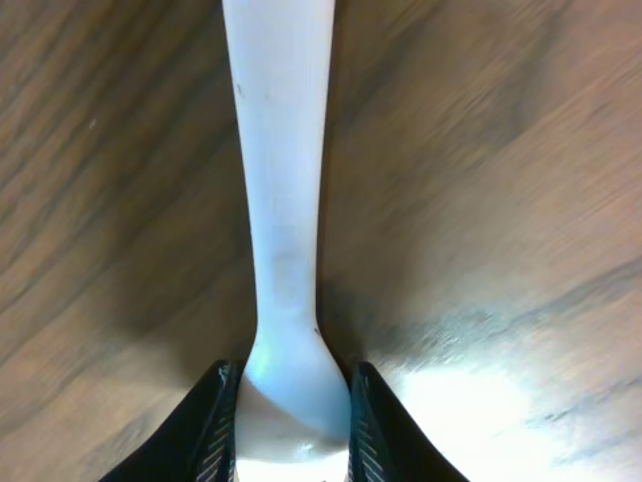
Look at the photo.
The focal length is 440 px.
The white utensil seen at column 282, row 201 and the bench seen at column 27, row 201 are 5.6 cm apart.
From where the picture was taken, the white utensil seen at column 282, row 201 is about 8.5 cm away.
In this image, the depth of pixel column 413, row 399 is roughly 10.0 cm.
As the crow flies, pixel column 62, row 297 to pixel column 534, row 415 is 11.0 cm.
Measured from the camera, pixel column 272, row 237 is 8.7 cm away.
